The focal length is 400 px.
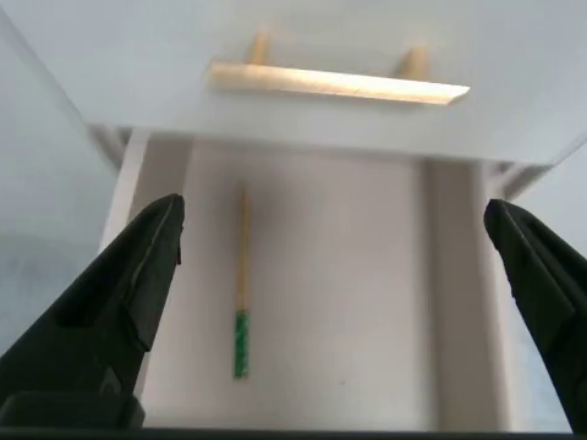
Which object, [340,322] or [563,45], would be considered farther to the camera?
[340,322]

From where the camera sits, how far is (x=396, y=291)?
44.1 centimetres

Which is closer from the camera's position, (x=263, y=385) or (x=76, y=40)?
(x=76, y=40)

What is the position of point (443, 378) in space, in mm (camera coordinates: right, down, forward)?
(151, 159, 397)

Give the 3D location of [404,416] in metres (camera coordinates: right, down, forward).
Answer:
(0.110, 0.195, 0.393)

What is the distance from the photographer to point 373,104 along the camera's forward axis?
0.259 m

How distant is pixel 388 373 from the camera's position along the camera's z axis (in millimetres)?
408

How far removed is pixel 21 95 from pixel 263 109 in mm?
163

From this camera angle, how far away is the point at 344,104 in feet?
0.858

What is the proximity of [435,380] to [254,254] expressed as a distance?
233 mm

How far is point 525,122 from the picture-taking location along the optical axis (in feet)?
0.869

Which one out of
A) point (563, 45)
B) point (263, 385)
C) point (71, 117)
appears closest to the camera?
point (563, 45)

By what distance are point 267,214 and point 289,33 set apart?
282 millimetres

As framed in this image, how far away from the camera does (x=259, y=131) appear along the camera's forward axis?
0.294 metres

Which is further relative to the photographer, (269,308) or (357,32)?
(269,308)

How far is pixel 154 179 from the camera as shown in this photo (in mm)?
375

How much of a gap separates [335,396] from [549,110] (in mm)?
314

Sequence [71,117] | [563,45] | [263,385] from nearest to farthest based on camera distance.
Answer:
[563,45], [71,117], [263,385]

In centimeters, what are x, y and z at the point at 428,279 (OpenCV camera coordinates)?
(15.2, 6.7, 44.6)

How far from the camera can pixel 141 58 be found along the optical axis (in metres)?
0.234

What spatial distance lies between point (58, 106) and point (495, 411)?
0.383 meters

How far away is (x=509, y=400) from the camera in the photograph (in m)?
0.281

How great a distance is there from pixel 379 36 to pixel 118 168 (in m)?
0.260
